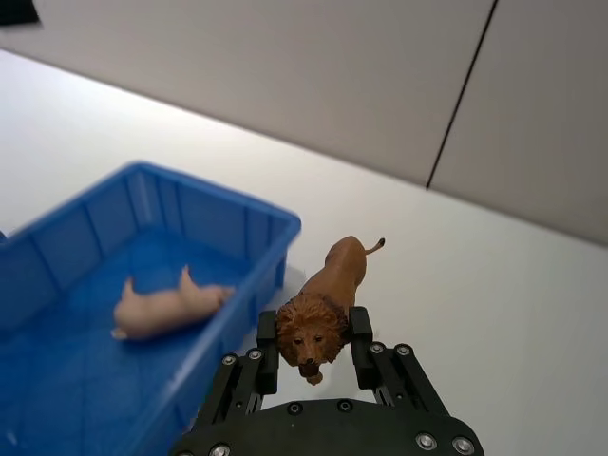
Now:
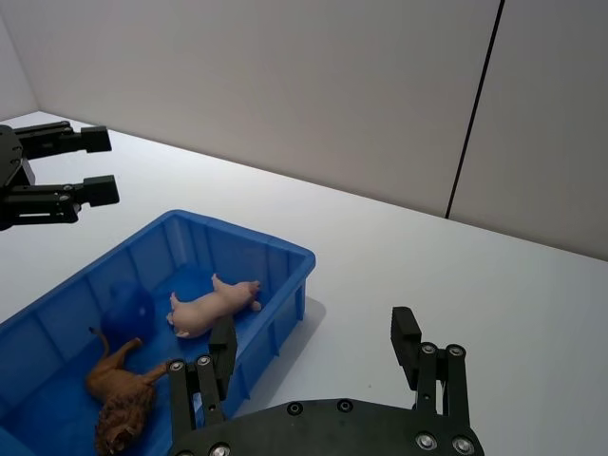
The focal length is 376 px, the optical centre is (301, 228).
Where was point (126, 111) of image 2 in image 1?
[79, 46]
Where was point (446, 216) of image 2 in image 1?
[428, 184]
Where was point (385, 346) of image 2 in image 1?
hidden
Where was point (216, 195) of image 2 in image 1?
[184, 149]
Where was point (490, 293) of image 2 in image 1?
[472, 267]
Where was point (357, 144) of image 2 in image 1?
[342, 104]
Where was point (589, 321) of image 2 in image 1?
[564, 298]
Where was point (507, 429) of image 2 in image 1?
[490, 406]
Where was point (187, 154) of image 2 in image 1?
[151, 102]
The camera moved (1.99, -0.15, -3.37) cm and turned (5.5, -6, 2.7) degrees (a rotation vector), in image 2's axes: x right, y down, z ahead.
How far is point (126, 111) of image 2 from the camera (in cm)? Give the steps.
In image 1: (79, 46)
Lens distortion: small
Without the rotation = (79, 46) rotated by (-5.5, 6, -2.7) degrees = (130, 106)
Disparity in y = 106 - 111 = -5 px, too small to triangulate
Depth ≈ 76.2 cm
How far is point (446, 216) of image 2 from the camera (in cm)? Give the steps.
In image 1: (428, 184)
Lens distortion: small
Without the rotation = (428, 184) rotated by (-5.5, 6, -2.7) degrees = (471, 212)
Disparity in x = 471 - 446 = 25 px
Pixels from centre = 471 - 301 = 170 px
Depth = (focal length · move right - pixels from centre · move ahead) / disparity = (376 · 1.99 - 170 · (-3.37)) / 25 = (748.24 - (-572.9)) / 25 = 1321.14 / 25 = 52.8 cm
